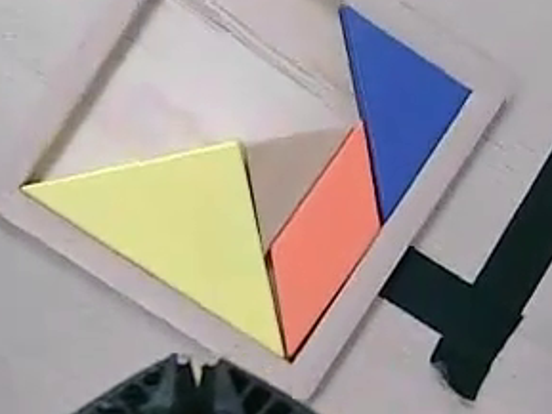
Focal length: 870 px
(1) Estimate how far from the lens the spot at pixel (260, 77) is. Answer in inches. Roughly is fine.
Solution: 11 inches
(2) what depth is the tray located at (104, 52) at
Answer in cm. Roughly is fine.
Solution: 28 centimeters
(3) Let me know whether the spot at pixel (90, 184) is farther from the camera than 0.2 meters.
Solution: Yes
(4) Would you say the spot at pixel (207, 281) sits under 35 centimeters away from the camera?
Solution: Yes
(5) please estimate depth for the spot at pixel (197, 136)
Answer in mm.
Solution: 281 millimeters
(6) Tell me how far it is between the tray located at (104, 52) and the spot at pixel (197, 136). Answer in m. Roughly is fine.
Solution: 0.04 meters
